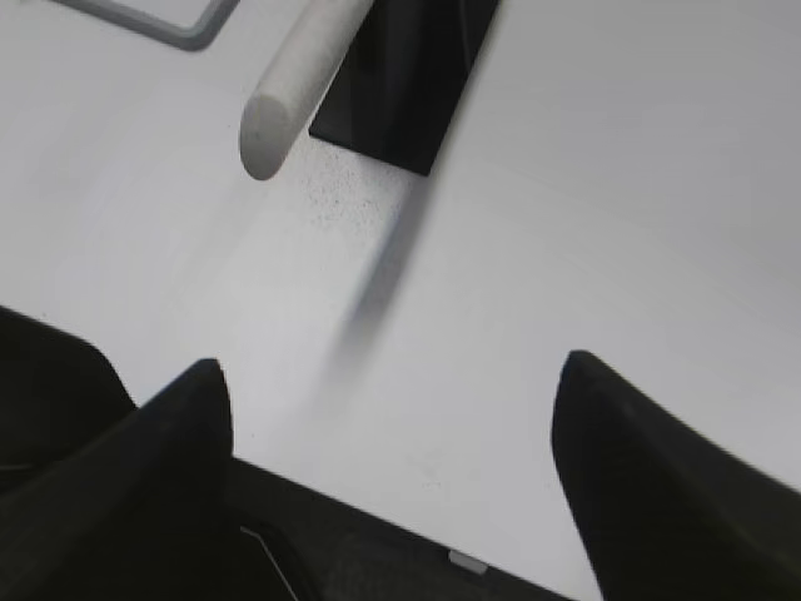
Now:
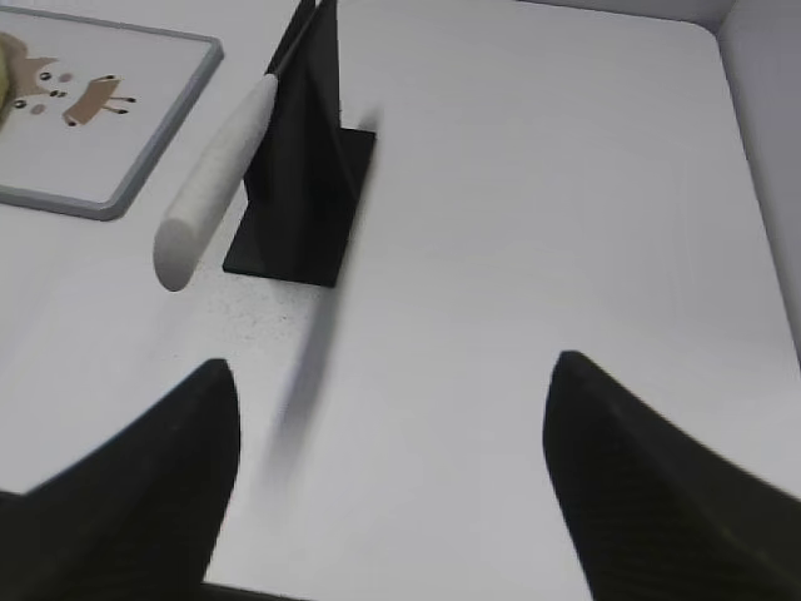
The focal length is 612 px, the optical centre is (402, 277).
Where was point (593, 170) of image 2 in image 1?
[762, 80]
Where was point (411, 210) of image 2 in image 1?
[530, 97]
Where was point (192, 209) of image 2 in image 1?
[288, 85]
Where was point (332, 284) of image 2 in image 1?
[426, 172]
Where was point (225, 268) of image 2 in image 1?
[311, 132]
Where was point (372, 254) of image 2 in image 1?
[476, 144]
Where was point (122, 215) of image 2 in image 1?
[208, 45]
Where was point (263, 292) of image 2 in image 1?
[349, 168]
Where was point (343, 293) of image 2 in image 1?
[437, 182]
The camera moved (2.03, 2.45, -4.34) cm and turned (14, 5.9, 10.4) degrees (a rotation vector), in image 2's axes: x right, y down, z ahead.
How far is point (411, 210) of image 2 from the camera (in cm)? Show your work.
Same point in image 1: (530, 97)
Lens distortion: small
Corrected for the turn = (530, 97) rotated by (-14, -5.9, -10.4) degrees = (442, 239)
Shift in x = 442 − 411 = 31 px
Pixels from centre = 442 − 402 = 40 px
Depth = (focal length × move right − pixels from centre × move ahead) / shift = (612 × 2.03 − 40 × (-4.34)) / 31 = (1242.36 − (-173.6)) / 31 = 1415.96 / 31 = 45.7 cm
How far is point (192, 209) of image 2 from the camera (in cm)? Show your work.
Same point in image 1: (288, 85)
Lens distortion: small
Corrected for the turn = (288, 85) rotated by (-14, -5.9, -10.4) degrees = (208, 266)
Shift in y = 266 − 209 = 57 px
Pixels from centre = 266 − 277 = -11 px
Depth = (focal length × move down − pixels from centre × move ahead) / shift = (612 × 2.45 − (-11) × (-4.34)) / 57 = (1499.4 − 47.74) / 57 = 1451.66 / 57 = 25.5 cm
